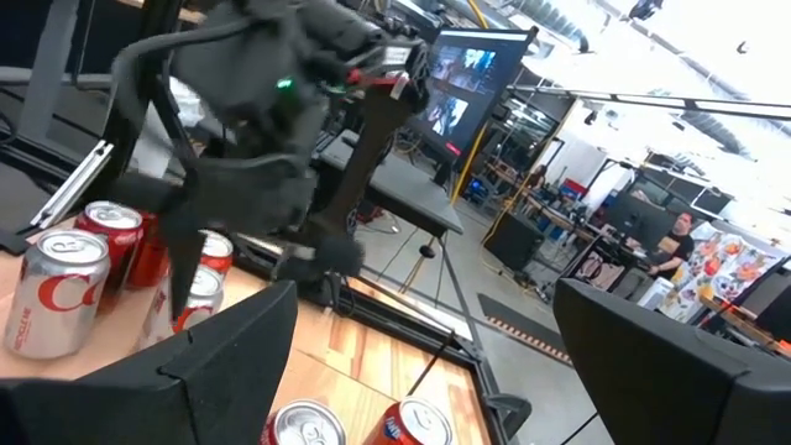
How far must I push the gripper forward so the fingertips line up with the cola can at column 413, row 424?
16 cm
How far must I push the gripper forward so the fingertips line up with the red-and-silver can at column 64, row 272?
22 cm
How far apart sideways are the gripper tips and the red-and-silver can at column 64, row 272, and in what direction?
Left by 31 cm
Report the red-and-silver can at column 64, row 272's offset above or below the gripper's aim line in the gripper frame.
Down by 11 cm
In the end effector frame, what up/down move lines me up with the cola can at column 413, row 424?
Down by 22 cm
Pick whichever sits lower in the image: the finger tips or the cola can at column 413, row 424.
The cola can at column 413, row 424
